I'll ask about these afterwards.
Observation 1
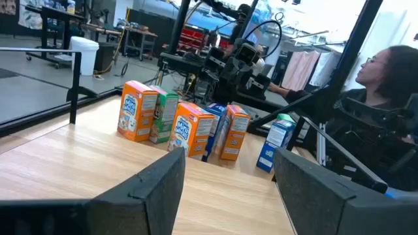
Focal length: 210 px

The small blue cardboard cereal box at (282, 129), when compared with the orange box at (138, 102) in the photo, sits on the right.
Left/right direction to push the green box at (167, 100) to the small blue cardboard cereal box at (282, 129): right.
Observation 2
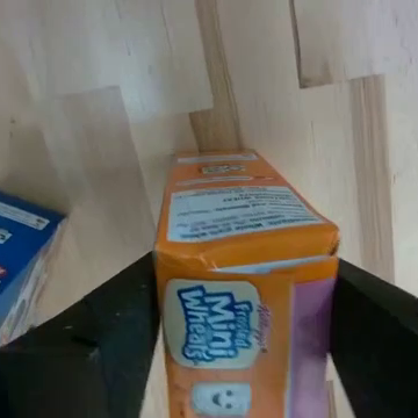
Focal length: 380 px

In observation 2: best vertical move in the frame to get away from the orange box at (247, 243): down
